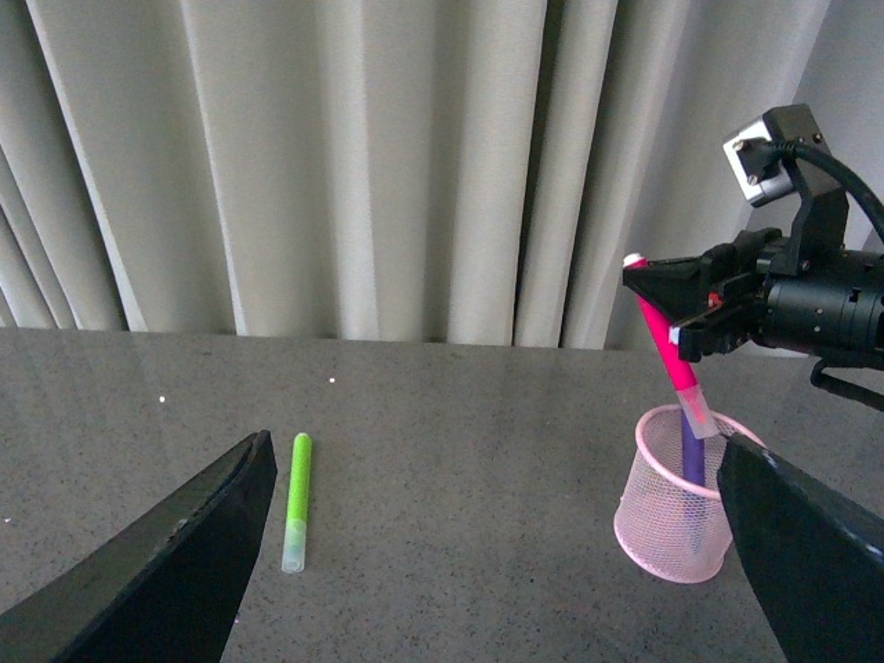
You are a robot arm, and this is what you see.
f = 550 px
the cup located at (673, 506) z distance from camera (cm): 36.1
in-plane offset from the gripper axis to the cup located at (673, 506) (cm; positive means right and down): (+14.4, +20.6)
